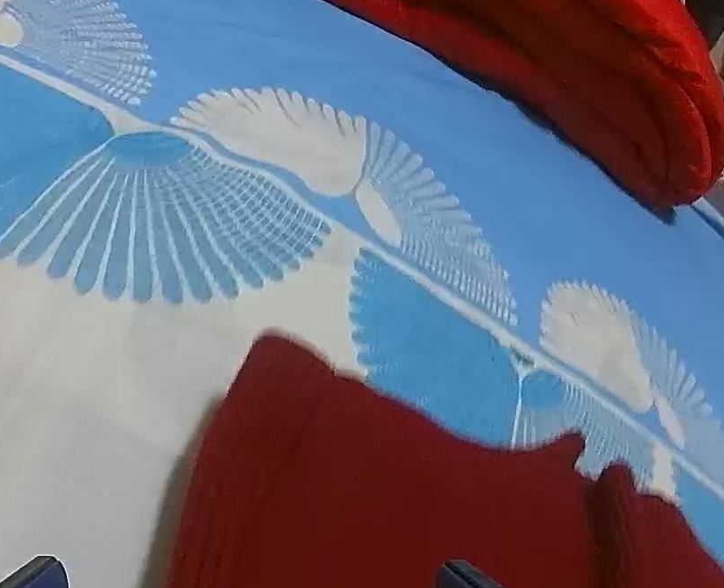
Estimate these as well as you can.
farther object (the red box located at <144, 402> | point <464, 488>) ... red box not visible
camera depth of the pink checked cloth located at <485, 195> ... pink checked cloth not visible
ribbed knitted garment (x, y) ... <362, 543>
